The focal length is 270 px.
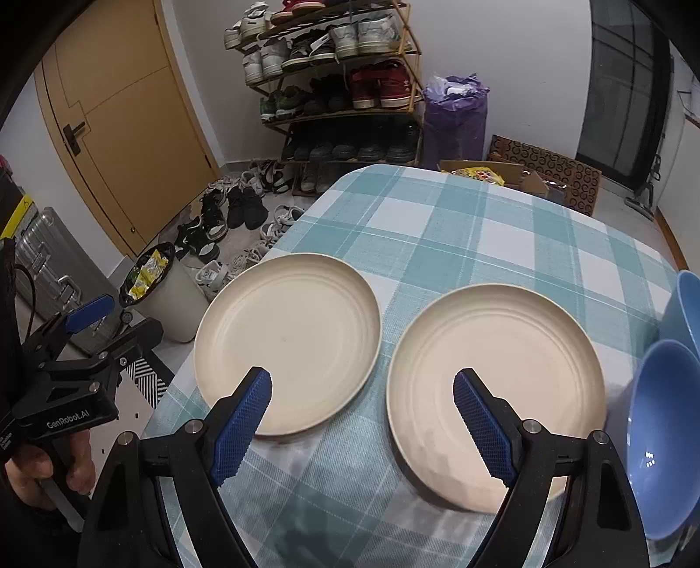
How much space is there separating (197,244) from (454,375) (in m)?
1.238

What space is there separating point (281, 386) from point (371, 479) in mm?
117

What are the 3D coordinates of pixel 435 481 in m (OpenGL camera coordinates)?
(0.052, -0.127, -0.154)

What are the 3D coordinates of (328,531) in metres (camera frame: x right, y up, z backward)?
(-0.027, -0.183, -0.154)

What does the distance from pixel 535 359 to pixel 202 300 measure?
965 millimetres

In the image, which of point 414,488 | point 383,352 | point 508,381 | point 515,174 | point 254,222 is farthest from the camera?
point 254,222

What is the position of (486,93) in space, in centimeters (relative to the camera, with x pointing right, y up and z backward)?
(38.4, 64.4, -57.6)

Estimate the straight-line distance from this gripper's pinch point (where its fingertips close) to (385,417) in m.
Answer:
0.102

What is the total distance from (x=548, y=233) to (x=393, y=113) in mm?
715

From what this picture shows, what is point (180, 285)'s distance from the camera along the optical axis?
70.8 cm

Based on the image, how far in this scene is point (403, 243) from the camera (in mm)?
326

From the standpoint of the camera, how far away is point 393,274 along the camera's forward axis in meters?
0.298

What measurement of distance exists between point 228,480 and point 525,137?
126.3cm

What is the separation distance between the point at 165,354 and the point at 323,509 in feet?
3.172

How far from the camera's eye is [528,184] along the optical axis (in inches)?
28.02

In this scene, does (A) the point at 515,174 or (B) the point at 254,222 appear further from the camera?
(B) the point at 254,222

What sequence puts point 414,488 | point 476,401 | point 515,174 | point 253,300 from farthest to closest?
point 515,174 → point 253,300 → point 414,488 → point 476,401

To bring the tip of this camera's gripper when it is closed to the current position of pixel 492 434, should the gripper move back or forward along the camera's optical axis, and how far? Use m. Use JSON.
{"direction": "back", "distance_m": 0.055}

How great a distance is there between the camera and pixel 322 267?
0.293 meters

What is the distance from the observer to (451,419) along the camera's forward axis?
195mm

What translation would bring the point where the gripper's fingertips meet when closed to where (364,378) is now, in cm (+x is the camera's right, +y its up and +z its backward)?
(0.0, -2.3, -7.6)

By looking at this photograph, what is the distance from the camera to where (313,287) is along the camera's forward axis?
293 mm

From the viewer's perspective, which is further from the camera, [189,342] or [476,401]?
[189,342]

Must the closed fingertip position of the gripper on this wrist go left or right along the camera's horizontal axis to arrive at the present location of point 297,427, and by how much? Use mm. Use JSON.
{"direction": "left", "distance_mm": 55}

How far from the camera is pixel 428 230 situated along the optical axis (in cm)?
33.4

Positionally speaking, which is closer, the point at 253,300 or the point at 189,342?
the point at 253,300

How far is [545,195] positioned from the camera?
24.57 inches
